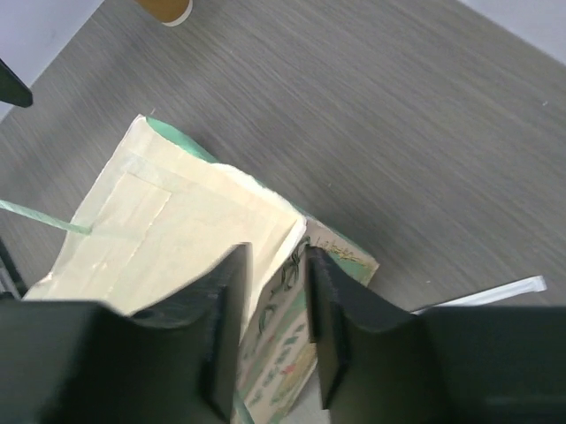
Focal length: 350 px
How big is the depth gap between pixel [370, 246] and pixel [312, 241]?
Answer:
About 9.2 inches
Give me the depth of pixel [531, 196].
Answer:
About 13.9 inches
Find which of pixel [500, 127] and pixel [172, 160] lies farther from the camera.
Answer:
Pixel [500, 127]
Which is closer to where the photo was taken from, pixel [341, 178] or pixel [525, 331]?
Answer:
Pixel [525, 331]
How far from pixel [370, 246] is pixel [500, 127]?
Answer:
About 7.5 inches
